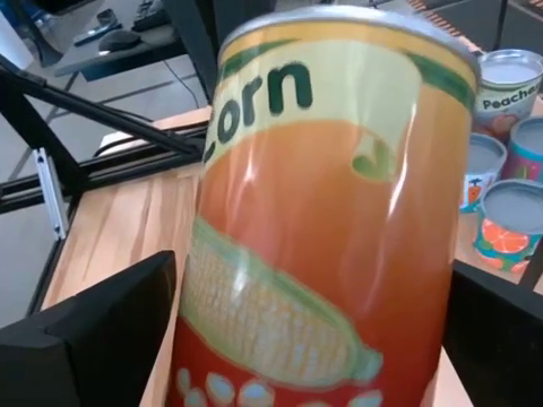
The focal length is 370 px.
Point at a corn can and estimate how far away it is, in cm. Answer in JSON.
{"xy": [334, 215], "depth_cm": 7.0}
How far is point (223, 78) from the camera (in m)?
0.09
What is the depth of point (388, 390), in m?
0.07
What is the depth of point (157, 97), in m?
2.66
